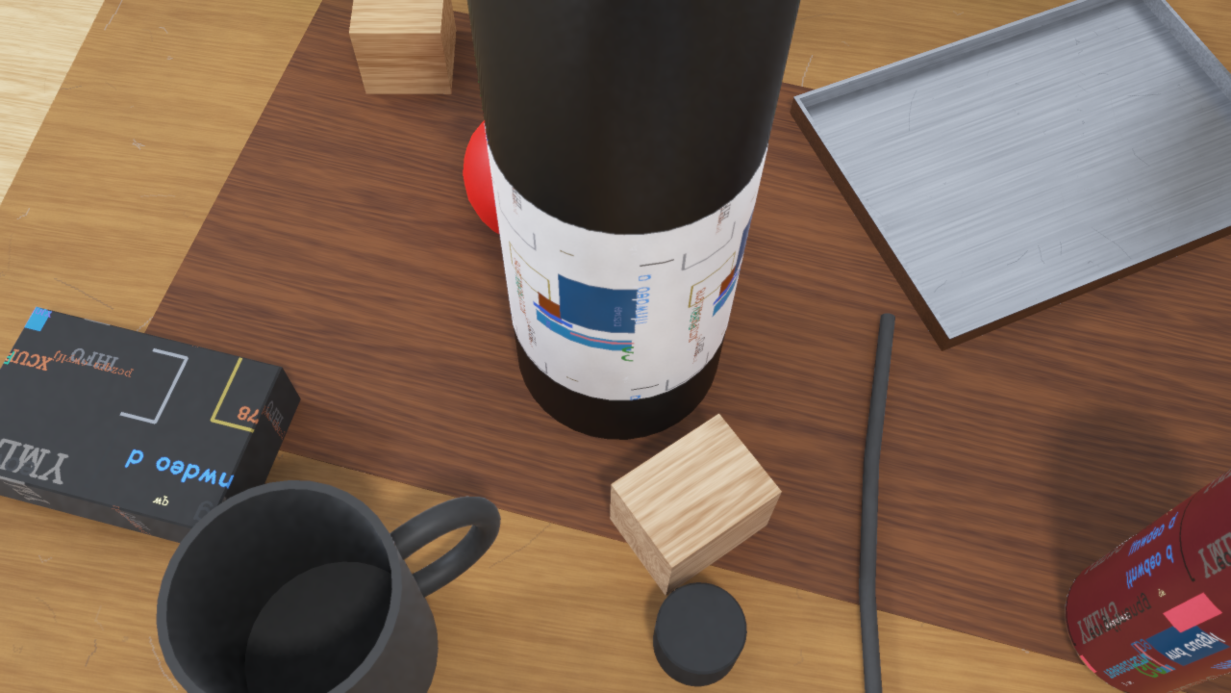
The mug at (311,593) lies at a distance from the block at (404,45) of about 251 millimetres.
Along the camera's viewing axis, the surface at (1105,370) is 470 millimetres out.
Depth comparison of the mug at (311,593) and the block at (404,45): the farther is the block.
The cylinder at (699,633) appears at a camera distance of 390 millimetres.
The real-world distance between the surface at (699,253) and the cylinder at (699,633) is approximately 143 millimetres.
Subtracting the depth of the surface at (1199,668) from that of the surface at (1149,166) gives 159 millimetres.
Of the two, the surface at (944,26) and the surface at (699,253), the one nearest the camera is the surface at (699,253).
In camera coordinates, the surface at (517,54) has a depth of 262 millimetres.
